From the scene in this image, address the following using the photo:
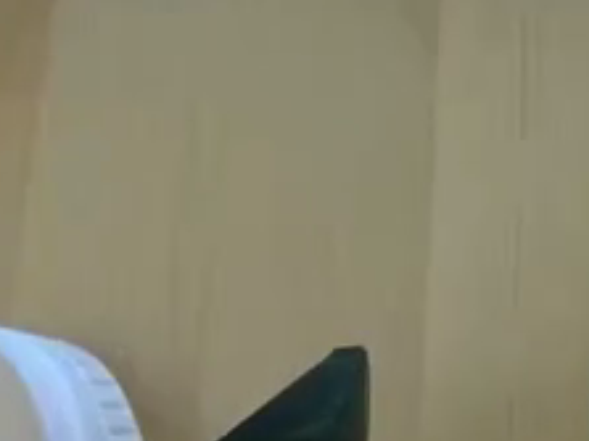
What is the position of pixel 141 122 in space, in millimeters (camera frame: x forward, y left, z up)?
(197, 33, 22)

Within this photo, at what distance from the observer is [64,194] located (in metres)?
0.198

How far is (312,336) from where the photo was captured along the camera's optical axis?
0.172 meters

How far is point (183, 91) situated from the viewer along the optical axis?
0.641ft

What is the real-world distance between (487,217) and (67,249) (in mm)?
92

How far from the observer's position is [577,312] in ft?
0.513

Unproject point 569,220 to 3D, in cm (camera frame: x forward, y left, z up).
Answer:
(16.1, -5.3, 0.0)

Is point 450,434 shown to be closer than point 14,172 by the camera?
Yes

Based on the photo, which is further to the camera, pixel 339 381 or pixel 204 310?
pixel 204 310

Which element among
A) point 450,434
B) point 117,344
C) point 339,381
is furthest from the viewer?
point 117,344

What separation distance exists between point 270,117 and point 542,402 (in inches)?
3.25

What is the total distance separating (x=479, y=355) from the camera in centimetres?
16.0

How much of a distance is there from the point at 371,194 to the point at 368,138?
1.2 centimetres

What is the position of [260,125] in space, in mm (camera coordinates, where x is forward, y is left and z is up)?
(187, 7, 20)

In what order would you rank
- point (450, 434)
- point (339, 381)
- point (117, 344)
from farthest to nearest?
point (117, 344)
point (450, 434)
point (339, 381)

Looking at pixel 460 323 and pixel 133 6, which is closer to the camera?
pixel 460 323

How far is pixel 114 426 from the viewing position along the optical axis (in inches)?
6.31

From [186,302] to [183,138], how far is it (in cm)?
3.6

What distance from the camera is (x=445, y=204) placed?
6.69 inches

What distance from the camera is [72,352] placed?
169 mm

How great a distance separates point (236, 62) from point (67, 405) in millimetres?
82

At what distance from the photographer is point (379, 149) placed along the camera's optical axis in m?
0.178

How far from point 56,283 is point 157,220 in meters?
0.026
